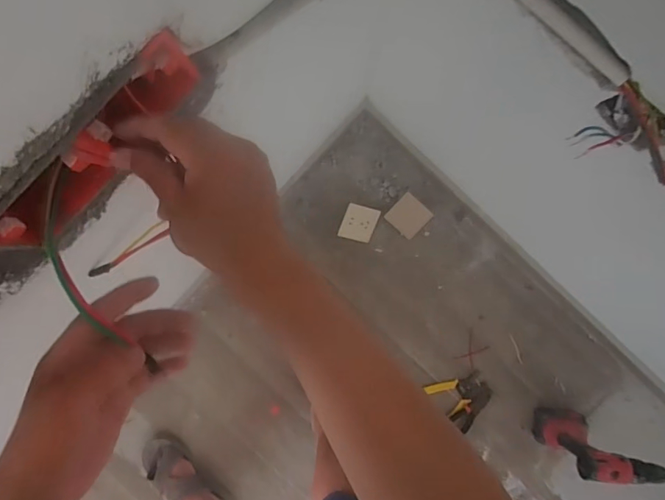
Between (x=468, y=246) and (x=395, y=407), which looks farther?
(x=468, y=246)

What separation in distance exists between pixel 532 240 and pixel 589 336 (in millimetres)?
261

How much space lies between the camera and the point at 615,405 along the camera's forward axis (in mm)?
1128

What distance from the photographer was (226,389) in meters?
1.143

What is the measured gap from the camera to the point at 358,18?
91.1 centimetres

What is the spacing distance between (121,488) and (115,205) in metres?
0.985

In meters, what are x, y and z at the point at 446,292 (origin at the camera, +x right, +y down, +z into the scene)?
(0.282, 0.103, 1.136)

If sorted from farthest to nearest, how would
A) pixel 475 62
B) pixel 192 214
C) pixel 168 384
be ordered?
1. pixel 168 384
2. pixel 475 62
3. pixel 192 214

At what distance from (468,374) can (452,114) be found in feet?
2.066

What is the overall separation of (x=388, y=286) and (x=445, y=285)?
138 millimetres

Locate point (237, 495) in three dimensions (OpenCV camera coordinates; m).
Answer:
(-0.233, 0.605, 1.148)

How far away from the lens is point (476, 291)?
3.700 ft

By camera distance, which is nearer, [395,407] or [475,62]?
[395,407]

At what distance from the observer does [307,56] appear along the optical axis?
941mm

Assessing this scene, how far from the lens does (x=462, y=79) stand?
3.469ft

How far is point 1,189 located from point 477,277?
3.375 ft

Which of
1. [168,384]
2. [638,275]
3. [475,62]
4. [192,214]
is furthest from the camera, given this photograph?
[168,384]

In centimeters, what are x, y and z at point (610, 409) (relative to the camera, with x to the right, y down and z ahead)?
(68.1, 38.9, 114.3)

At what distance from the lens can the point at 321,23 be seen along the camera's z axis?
2.966 feet

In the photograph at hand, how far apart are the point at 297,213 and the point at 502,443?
2.438 feet

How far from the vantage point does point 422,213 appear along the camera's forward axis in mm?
1088

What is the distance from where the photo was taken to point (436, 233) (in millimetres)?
1115
